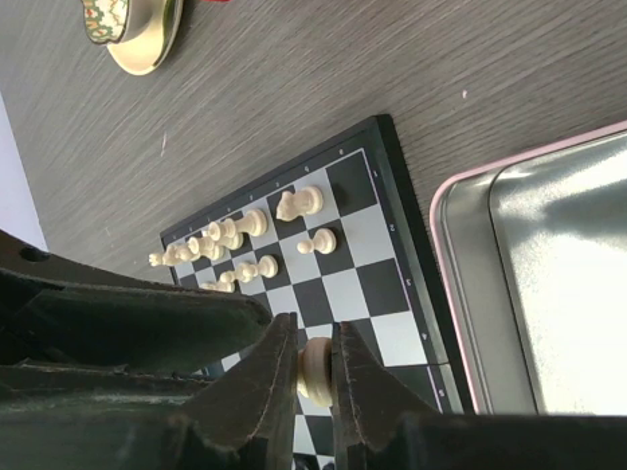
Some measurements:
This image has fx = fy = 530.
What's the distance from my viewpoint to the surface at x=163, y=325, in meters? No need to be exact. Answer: Roughly 0.17 meters.
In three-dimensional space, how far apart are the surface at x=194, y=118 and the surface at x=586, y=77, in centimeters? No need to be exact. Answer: Roughly 31 centimeters.
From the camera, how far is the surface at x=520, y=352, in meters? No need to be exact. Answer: Roughly 0.26 meters.
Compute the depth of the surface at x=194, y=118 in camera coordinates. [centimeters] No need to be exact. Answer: Roughly 44 centimeters.
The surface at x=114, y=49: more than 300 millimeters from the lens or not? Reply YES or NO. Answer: YES.
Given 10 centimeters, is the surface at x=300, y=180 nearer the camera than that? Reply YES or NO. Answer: NO.
